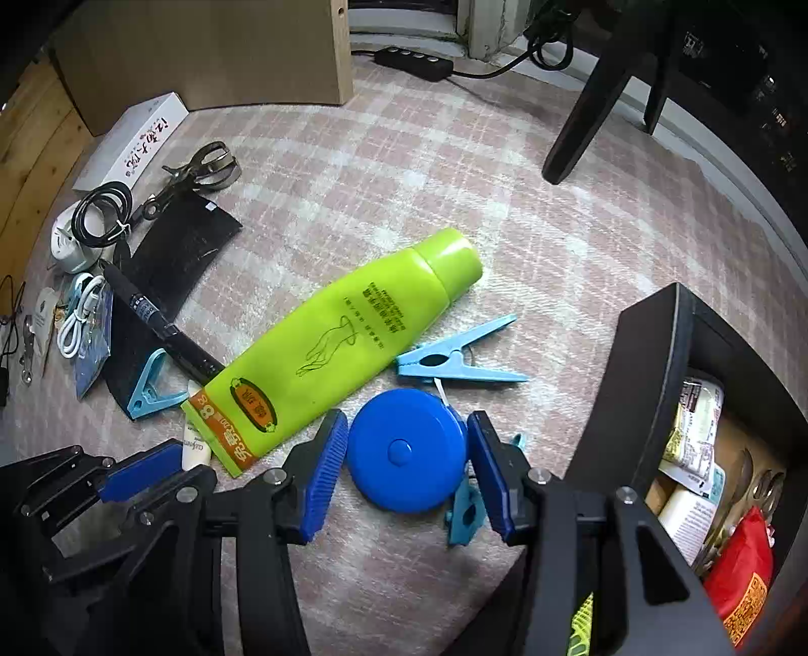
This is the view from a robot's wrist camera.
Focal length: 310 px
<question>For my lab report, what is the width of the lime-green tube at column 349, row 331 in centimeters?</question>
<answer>4.1cm</answer>
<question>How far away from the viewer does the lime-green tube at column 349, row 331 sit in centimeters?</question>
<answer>12.4cm</answer>
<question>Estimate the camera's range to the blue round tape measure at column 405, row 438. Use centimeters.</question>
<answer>10.8cm</answer>
